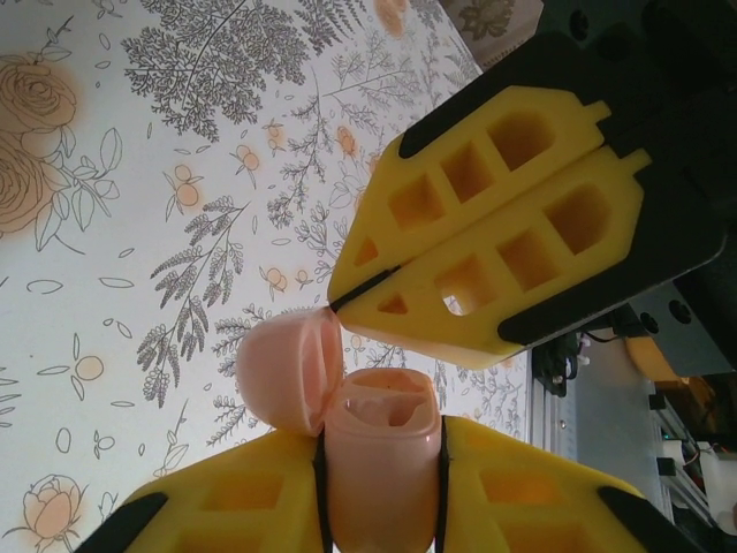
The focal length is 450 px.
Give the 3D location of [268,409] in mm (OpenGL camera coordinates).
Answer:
(-17, -22, -74)

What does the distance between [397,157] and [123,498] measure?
0.532ft

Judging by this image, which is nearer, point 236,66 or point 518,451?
point 518,451

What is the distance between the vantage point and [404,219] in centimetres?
9.7

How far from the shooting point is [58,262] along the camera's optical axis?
0.167m

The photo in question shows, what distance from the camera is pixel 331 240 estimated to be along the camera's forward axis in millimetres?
285

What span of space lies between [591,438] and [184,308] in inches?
21.50

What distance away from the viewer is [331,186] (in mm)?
297

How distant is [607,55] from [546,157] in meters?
0.026

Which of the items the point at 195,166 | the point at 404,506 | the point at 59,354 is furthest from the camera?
the point at 195,166

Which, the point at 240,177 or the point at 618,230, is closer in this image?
the point at 618,230

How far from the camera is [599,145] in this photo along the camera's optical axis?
0.259 ft

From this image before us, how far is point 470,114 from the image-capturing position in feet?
0.291

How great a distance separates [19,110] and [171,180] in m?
0.060

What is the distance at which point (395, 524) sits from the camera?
0.225ft

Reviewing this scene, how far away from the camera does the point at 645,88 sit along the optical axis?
79 mm

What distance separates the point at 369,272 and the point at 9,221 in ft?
0.479

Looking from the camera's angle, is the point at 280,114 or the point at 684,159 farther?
the point at 280,114

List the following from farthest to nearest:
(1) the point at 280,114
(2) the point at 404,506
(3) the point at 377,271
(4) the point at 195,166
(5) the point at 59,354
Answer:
(1) the point at 280,114
(4) the point at 195,166
(5) the point at 59,354
(3) the point at 377,271
(2) the point at 404,506

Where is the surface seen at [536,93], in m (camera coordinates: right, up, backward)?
(0.031, 0.035, -0.084)

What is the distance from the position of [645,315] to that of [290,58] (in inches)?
10.44

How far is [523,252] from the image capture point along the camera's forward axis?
8.6 centimetres

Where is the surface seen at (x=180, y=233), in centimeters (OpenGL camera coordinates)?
(-8.9, 2.0, -20.8)
